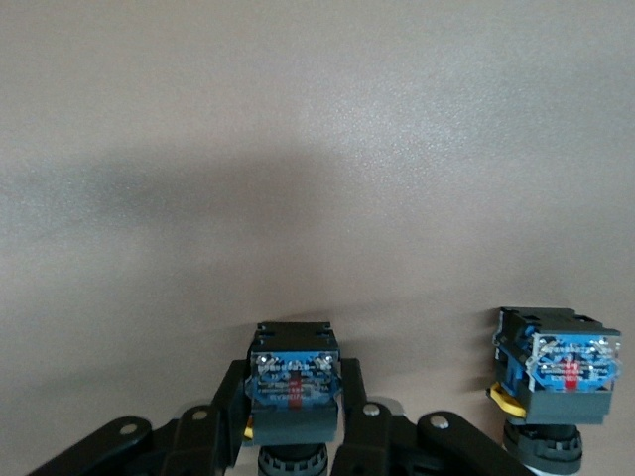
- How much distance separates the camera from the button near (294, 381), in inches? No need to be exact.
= 6
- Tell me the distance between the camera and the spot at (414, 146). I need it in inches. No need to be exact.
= 6
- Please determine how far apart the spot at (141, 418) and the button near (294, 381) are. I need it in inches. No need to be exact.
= 2
